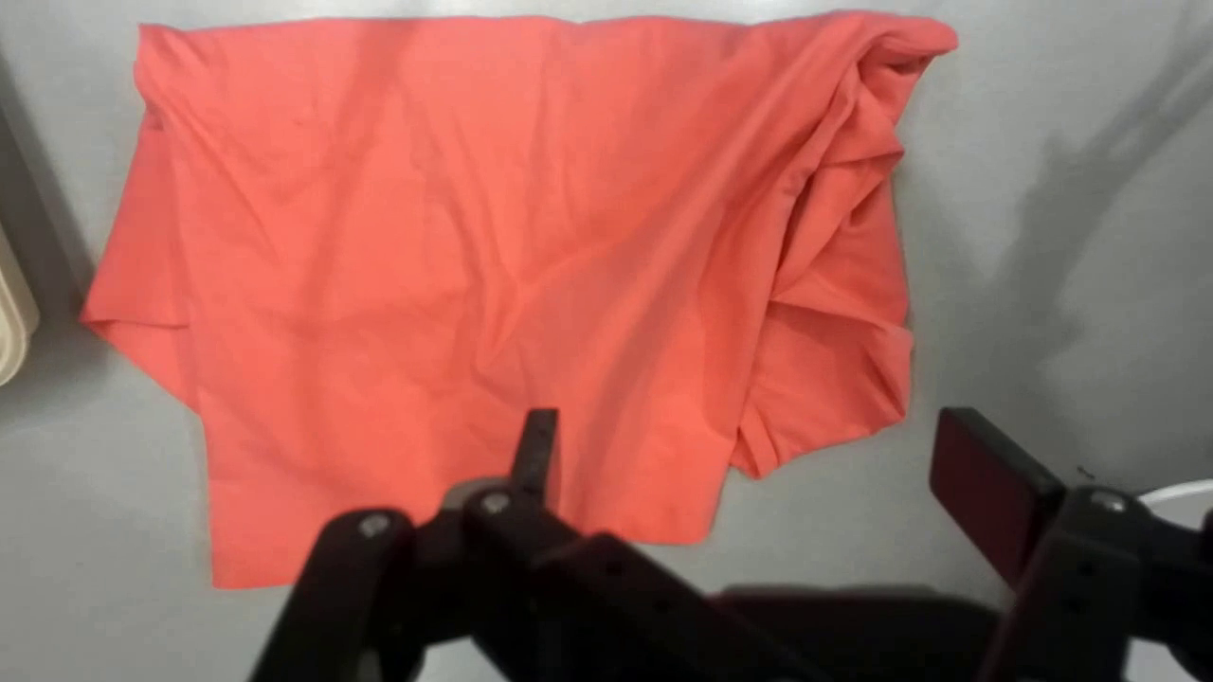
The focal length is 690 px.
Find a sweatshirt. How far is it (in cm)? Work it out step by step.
Location: (456, 266)
Endpoints: (84, 307), (906, 294)
Size in the image = sqrt((906 - 84)^2 + (307 - 294)^2) = 822 px
True size ≈ 41.9 cm
Distance = focal length * true size / size in the image = 690 * 41.9 / 822 = 35.2 cm
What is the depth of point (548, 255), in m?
0.351
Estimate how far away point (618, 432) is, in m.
0.355
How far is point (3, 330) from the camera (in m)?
0.325
